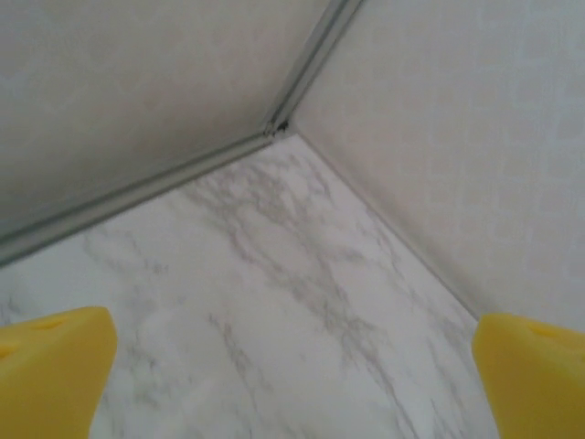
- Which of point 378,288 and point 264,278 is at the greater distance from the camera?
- point 378,288
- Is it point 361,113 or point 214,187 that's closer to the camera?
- point 214,187
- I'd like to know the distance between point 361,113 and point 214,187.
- about 26.3 cm
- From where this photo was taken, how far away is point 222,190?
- about 45.9 cm
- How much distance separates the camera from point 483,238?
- about 52.5 cm
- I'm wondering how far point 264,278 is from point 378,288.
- about 17.4 cm
